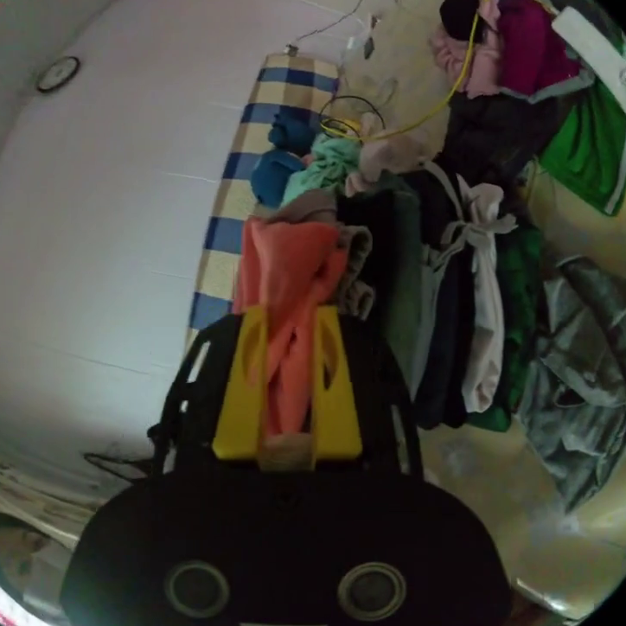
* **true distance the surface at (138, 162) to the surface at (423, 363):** 148.9 centimeters.
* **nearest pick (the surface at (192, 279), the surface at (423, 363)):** The surface at (423, 363).
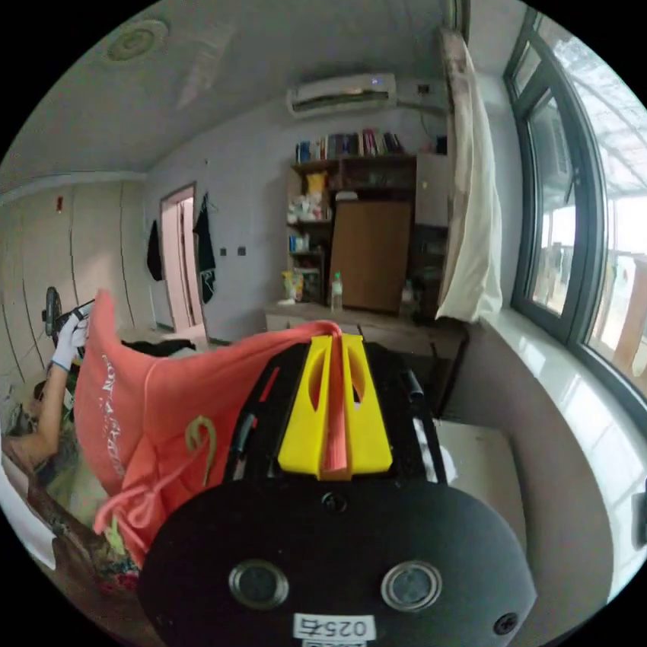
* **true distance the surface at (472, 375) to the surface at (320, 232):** 150.0 centimeters.
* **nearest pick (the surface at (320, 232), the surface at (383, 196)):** The surface at (383, 196).
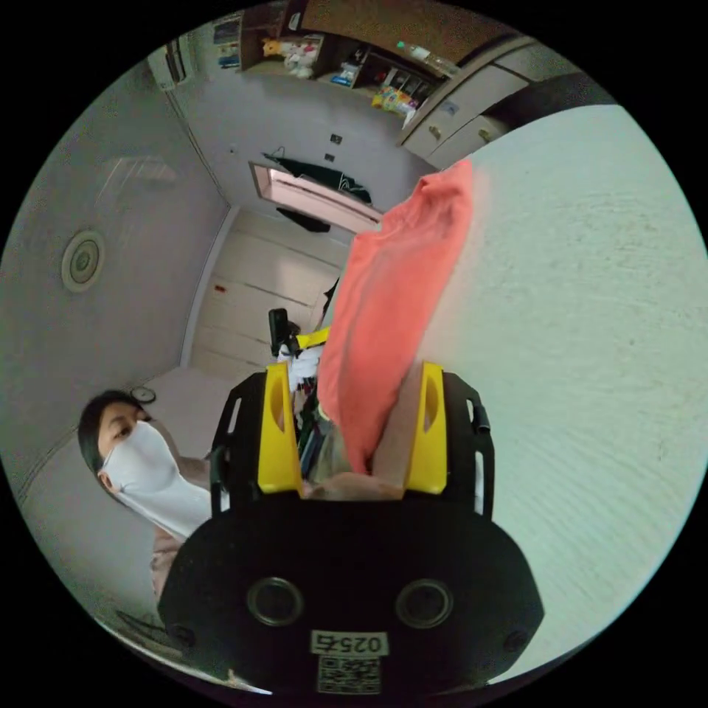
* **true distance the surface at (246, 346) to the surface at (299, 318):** 113.0 centimeters.
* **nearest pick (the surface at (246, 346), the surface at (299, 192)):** The surface at (299, 192).
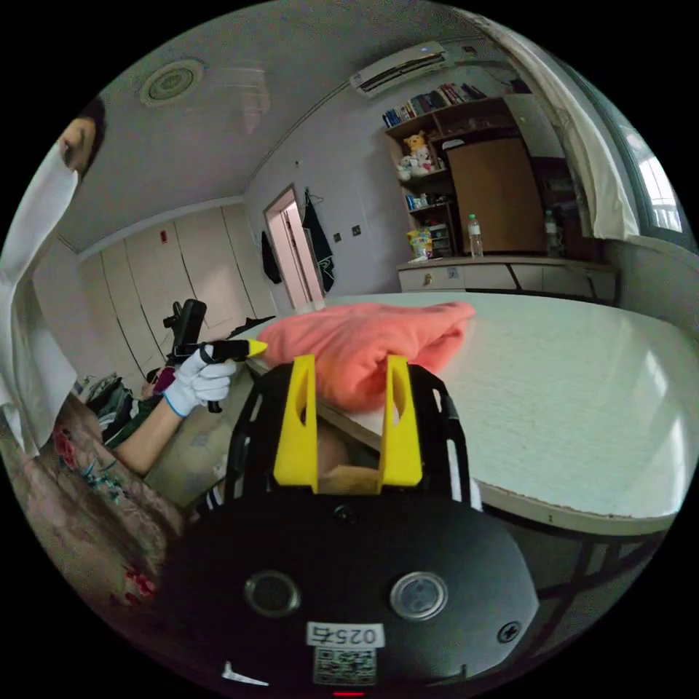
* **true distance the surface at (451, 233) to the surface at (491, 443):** 161.2 centimeters.
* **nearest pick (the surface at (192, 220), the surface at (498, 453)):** The surface at (498, 453).
